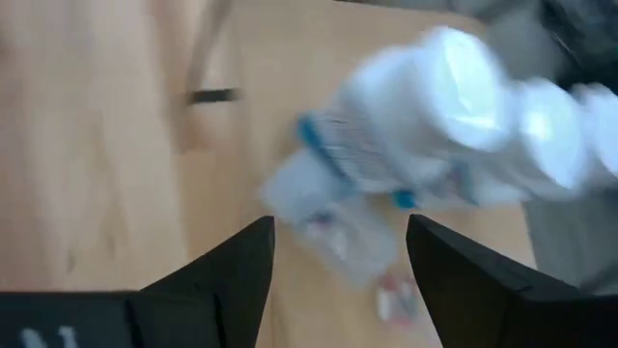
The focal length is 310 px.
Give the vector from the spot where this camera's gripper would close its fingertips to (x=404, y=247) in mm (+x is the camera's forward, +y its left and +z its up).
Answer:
(72, -42, -23)

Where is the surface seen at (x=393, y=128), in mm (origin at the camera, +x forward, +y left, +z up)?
(103, -26, 16)

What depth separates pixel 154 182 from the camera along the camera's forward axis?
10.28 inches

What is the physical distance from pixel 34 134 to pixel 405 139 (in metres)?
0.271

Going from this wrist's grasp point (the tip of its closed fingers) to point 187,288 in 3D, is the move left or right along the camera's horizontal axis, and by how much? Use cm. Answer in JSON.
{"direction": "left", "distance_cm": 3.4}

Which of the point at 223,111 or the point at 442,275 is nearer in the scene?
the point at 442,275

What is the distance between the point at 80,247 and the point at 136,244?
37mm

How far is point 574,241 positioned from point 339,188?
99.92 inches

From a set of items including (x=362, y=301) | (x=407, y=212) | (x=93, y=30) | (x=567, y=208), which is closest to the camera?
(x=362, y=301)

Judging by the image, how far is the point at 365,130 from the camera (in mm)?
112

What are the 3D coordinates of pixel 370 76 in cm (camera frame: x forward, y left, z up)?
(11.1, -2.0, 3.5)

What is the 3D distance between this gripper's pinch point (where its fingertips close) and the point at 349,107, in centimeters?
4.5

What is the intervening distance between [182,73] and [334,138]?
0.214 metres

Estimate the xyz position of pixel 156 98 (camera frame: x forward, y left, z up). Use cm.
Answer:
(27.1, 13.6, 6.8)

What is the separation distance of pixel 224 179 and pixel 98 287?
0.127 m

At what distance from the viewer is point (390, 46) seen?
197 millimetres

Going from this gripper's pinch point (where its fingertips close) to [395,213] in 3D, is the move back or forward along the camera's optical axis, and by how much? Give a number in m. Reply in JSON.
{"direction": "forward", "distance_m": 0.073}

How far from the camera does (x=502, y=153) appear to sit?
11.3cm

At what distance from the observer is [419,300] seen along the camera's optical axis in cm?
18.1

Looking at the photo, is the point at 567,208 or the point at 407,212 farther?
the point at 567,208

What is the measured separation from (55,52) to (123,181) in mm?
112

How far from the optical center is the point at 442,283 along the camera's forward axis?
82 mm

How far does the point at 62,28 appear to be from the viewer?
0.813 feet

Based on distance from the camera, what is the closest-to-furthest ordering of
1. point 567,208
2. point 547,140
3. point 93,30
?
point 547,140, point 93,30, point 567,208

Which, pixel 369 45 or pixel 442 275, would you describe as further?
pixel 369 45

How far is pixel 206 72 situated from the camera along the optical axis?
0.293m

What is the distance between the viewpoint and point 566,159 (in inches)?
4.53
